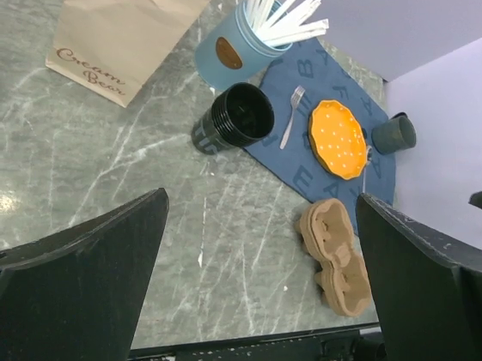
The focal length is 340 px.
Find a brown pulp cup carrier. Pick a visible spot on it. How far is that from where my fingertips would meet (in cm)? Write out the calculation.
Where the fingertips would meet: at (260, 199), depth ≈ 14.9 cm
Brown pulp cup carrier: at (354, 287), depth ≈ 66.2 cm
Ahead = object depth − fingertip depth = 66.2 − 14.9 = 51.3 cm
Right of the fingertips ≈ 16.5 cm
Down from the fingertips ≈ 23.7 cm
Distance = √(ahead² + right² + down²) = √(51.3² + 16.5² + 23.7²) = 58.9 cm
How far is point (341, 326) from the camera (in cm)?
67.1
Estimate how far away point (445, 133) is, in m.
0.92
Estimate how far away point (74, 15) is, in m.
0.36
